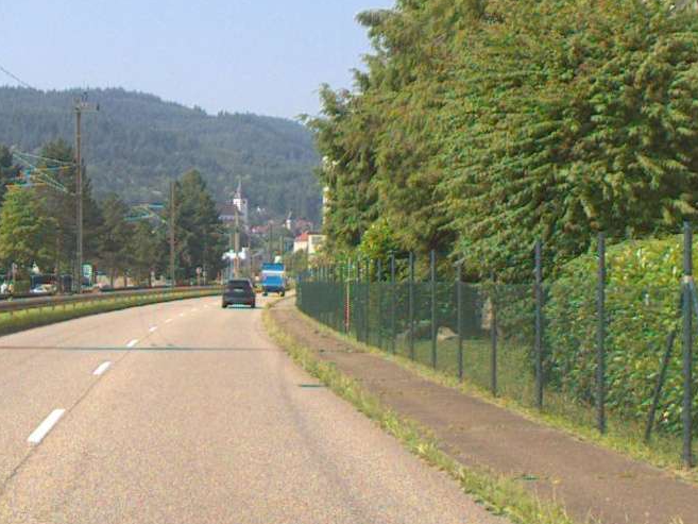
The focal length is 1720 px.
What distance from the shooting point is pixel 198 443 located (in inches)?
633

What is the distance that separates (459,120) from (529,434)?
246 inches

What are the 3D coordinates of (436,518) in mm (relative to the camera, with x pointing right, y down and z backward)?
(564, 1601, -11324)

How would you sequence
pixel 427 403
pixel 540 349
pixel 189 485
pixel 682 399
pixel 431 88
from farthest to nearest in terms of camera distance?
pixel 431 88, pixel 427 403, pixel 540 349, pixel 682 399, pixel 189 485

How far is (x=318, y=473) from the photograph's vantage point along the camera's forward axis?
13757 mm

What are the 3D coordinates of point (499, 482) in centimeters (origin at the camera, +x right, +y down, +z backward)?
(107, 150, -1240)

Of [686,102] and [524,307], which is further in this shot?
[524,307]

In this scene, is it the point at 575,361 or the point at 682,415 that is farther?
the point at 575,361

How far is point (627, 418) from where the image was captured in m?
17.6

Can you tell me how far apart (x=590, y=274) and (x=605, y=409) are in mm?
1363

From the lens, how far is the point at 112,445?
51.4 feet

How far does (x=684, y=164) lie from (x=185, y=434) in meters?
6.71

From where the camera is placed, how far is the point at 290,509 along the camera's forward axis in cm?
1157

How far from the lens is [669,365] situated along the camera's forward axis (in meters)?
15.6

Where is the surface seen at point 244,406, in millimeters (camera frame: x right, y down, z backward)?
(-1269, 1674, -20868)

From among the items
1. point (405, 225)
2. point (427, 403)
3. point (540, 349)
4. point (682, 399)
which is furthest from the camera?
point (405, 225)

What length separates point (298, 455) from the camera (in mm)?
15216

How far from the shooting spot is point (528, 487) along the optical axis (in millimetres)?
11926

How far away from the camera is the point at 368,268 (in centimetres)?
4302

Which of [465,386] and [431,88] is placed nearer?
[465,386]

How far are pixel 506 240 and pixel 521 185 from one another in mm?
989

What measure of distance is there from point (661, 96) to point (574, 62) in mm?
1139

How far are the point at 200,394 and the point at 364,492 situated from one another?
34.2 feet
